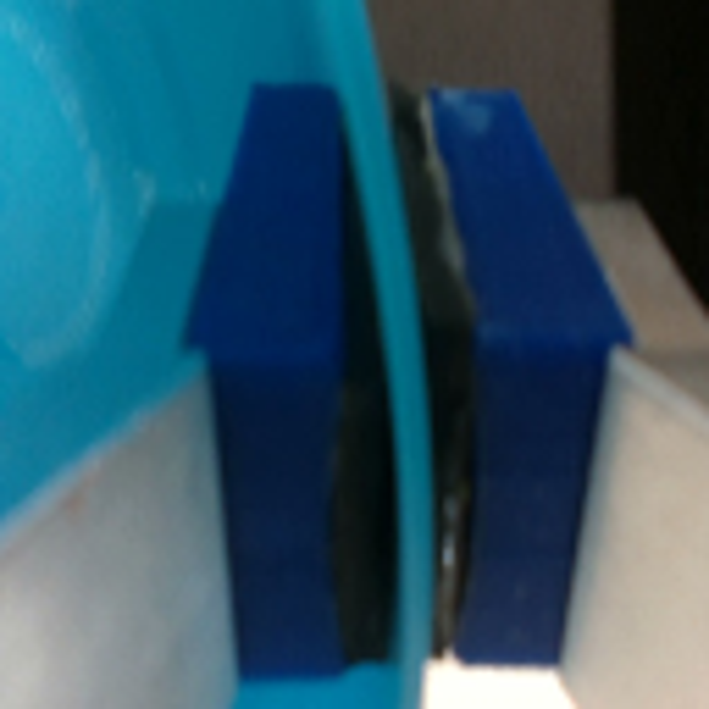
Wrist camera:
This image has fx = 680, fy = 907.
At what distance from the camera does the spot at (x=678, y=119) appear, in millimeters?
561
